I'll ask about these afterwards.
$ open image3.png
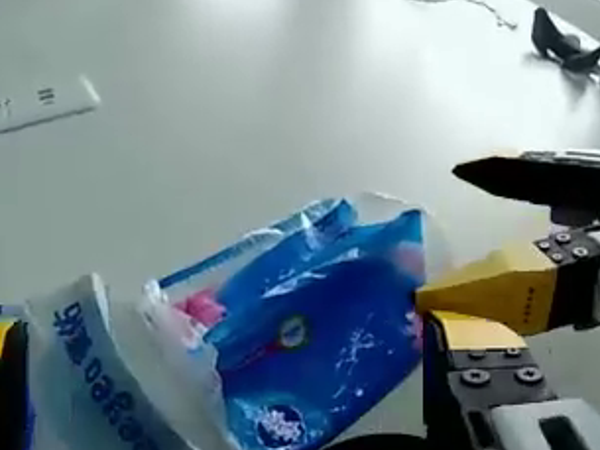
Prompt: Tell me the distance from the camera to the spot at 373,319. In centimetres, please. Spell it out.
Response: twenty centimetres

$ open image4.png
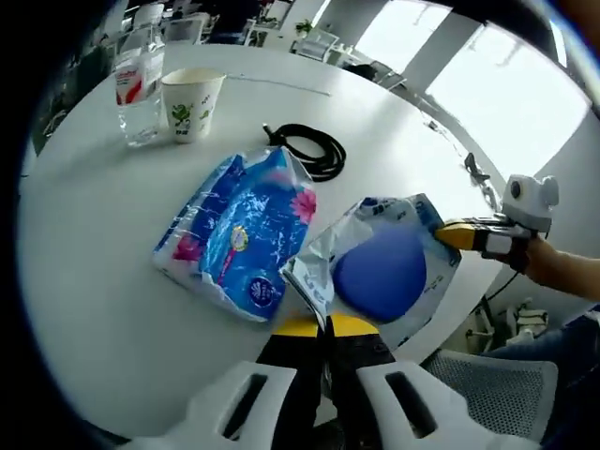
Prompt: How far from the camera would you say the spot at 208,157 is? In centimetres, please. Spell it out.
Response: nineteen centimetres

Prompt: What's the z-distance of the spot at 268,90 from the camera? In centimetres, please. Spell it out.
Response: thirty-three centimetres

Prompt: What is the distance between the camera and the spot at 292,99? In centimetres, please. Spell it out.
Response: thirty-four centimetres

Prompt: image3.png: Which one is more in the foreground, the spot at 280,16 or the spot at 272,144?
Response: the spot at 272,144

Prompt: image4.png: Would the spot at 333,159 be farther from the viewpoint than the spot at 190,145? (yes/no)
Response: yes

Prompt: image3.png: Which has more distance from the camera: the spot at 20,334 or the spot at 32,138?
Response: the spot at 32,138

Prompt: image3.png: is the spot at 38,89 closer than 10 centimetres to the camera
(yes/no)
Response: no

